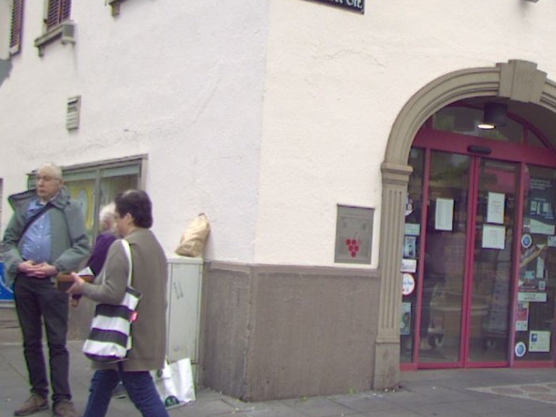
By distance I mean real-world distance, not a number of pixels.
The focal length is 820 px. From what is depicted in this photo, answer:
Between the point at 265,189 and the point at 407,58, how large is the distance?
1785mm

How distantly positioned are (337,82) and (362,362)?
2275mm

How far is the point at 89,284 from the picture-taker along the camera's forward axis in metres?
4.59

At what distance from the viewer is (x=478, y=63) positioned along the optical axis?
744cm

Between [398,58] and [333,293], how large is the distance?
2.09 metres

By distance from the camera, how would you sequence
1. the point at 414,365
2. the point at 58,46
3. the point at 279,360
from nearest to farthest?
the point at 279,360 → the point at 414,365 → the point at 58,46

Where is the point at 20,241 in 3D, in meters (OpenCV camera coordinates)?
(-1.88, 0.24, 6.19)

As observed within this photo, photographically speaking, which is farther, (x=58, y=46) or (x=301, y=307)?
(x=58, y=46)

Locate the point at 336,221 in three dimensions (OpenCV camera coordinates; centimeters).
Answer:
(50, 10, 685)

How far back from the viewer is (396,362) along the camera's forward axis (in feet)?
25.4

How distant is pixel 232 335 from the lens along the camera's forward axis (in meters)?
6.66

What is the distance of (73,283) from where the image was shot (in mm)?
4702

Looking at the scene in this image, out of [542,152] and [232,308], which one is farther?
[542,152]

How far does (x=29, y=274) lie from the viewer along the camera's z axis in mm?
6038

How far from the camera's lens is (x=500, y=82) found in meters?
7.60

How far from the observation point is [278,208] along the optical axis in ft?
21.7

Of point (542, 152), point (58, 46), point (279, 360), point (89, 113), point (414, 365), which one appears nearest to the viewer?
point (279, 360)

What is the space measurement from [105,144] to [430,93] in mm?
4109

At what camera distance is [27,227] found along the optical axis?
20.2 ft

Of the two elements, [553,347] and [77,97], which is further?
[77,97]

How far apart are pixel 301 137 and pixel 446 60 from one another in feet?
5.42

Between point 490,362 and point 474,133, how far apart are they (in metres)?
3.09

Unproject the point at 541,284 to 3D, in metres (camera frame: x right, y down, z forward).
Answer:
(3.53, 0.98, 10.63)
